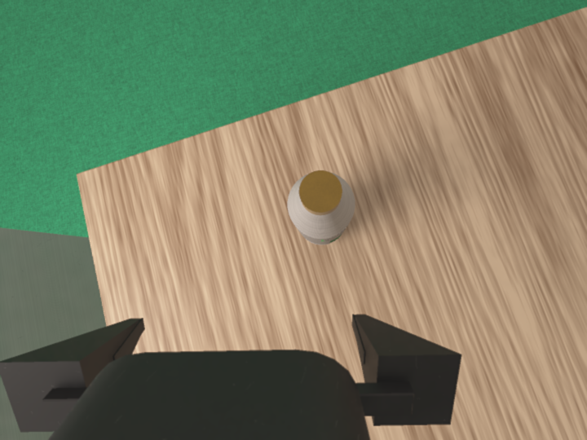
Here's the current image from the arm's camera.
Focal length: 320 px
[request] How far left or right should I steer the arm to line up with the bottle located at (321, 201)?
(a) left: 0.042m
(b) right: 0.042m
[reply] (b) right: 0.042m
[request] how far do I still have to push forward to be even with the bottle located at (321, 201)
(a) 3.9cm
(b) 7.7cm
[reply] (b) 7.7cm
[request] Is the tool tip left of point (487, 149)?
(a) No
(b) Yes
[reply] (b) Yes
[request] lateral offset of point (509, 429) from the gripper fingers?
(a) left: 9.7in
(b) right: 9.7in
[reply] (b) right: 9.7in
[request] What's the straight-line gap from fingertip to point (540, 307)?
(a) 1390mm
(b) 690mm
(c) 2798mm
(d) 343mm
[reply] (d) 343mm
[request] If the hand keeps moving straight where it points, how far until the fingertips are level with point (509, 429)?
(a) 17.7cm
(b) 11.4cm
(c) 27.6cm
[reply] (b) 11.4cm
